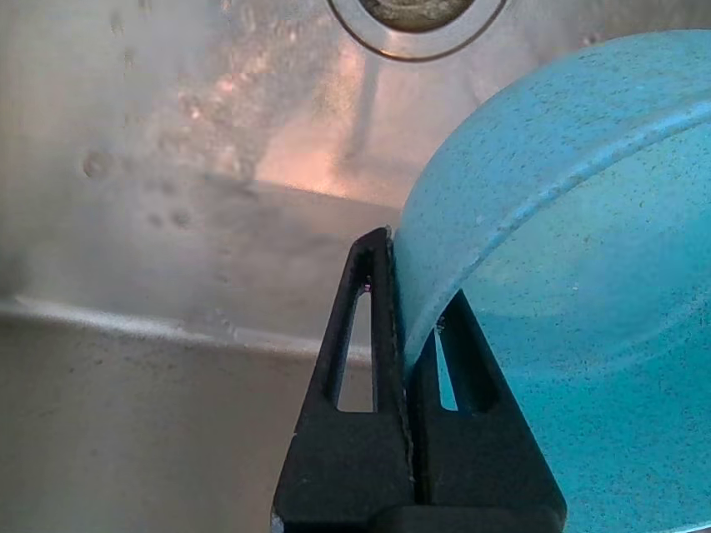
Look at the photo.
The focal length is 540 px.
Find the real distance, not the image one, between pixel (124, 234) and pixel (511, 3).
[A] 0.276m
[B] 0.541m
Answer: A
Camera-to-pixel (102, 283) range?
[A] 0.168m
[B] 0.349m
[C] 0.081m
Answer: B
Nearer to camera: pixel (22, 495), or pixel (124, 234)?
[A] pixel (22, 495)
[B] pixel (124, 234)
Answer: A
is pixel (371, 161) more distant from the lens than pixel (84, 125)
[A] No
[B] Yes
Answer: B
Could you estimate how far pixel (315, 114) is from the camera?
[A] 0.484m
[B] 0.330m
Answer: B
